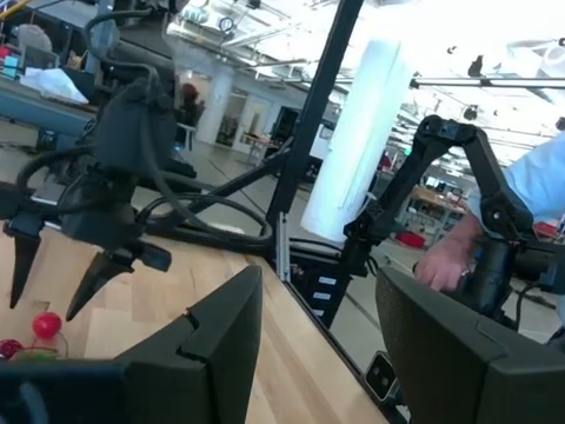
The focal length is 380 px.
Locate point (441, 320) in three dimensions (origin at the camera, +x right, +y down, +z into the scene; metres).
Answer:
(0.030, 0.021, 0.071)

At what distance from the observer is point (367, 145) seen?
3.54 metres

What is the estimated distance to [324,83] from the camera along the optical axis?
30.10 inches

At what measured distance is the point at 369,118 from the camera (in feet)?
11.47

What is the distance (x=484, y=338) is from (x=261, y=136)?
447.5 centimetres

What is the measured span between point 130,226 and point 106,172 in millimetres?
50

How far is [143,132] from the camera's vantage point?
0.29m

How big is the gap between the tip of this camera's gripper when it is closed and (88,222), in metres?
0.25

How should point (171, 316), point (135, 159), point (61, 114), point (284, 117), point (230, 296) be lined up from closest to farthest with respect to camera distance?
1. point (230, 296)
2. point (135, 159)
3. point (171, 316)
4. point (61, 114)
5. point (284, 117)

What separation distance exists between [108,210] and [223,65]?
4386 millimetres

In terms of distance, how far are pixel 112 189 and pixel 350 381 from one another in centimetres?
36.0

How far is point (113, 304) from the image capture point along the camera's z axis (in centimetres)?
45.2

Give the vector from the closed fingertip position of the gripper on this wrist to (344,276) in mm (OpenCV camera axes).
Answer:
(147, 144, 862)

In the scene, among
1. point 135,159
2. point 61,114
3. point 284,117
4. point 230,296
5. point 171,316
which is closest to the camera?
point 230,296

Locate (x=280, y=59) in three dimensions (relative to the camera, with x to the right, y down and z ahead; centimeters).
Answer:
(-2.1, -183.9, 461.2)

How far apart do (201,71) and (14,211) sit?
4398mm

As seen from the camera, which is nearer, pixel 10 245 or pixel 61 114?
pixel 10 245

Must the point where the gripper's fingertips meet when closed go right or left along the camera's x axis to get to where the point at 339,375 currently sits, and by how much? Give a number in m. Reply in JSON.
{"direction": "right", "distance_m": 0.061}

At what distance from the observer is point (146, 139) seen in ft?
0.95

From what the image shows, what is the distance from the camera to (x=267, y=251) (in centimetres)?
79.8

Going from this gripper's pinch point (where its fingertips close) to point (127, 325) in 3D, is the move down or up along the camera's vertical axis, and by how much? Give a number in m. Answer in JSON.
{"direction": "down", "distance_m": 0.106}

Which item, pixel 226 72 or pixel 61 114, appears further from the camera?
pixel 226 72

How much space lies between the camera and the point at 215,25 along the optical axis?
449.0 centimetres

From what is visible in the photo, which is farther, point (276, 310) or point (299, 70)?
point (299, 70)

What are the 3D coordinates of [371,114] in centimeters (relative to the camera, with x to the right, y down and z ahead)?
(81.3, -88.7, 348.5)

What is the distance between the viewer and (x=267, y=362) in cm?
45.4
